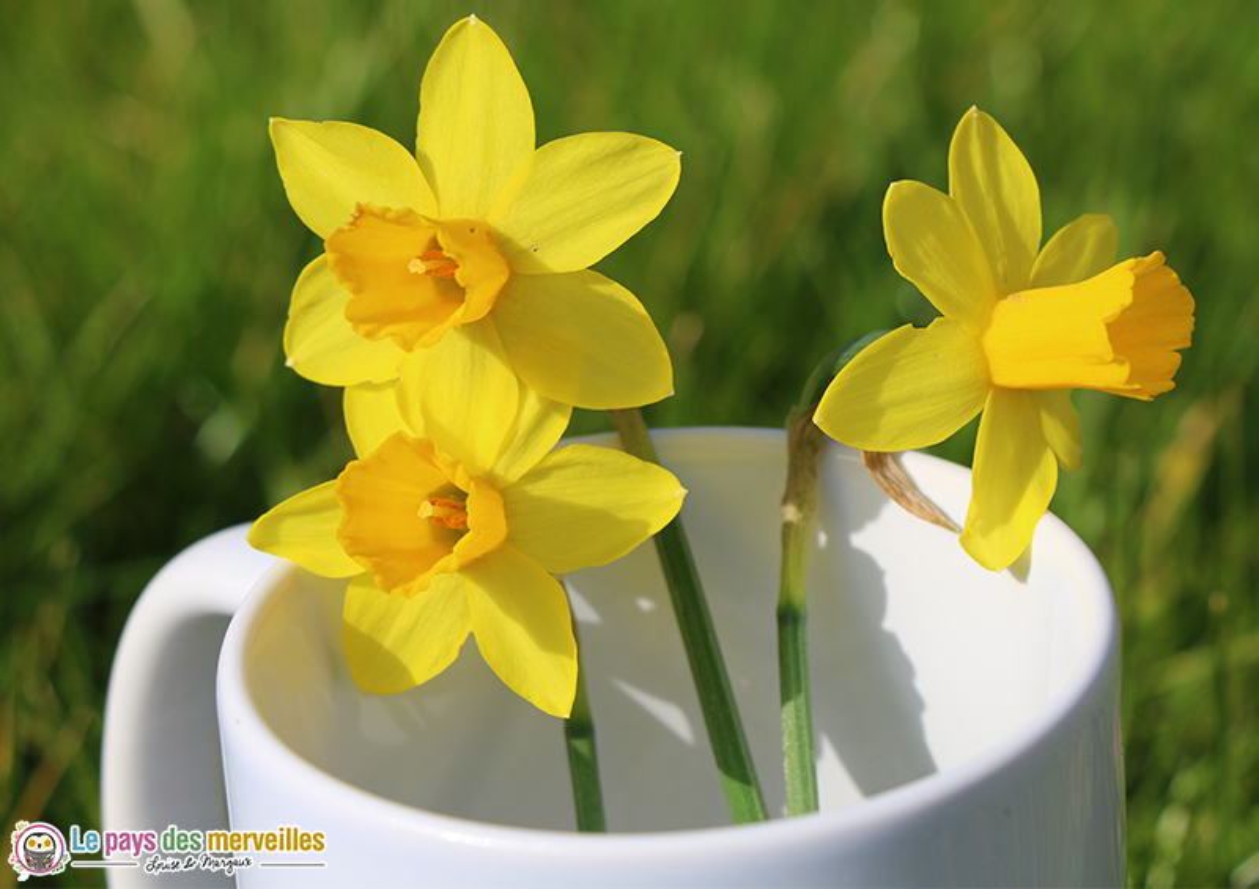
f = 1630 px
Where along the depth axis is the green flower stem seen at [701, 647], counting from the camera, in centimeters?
16.2 cm
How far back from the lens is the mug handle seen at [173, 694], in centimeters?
17.3 cm
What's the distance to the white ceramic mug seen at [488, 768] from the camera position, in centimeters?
17.2 cm
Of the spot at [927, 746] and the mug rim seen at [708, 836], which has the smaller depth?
the mug rim seen at [708, 836]
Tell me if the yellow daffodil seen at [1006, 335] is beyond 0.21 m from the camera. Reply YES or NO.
NO
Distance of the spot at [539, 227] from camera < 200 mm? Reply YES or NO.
YES
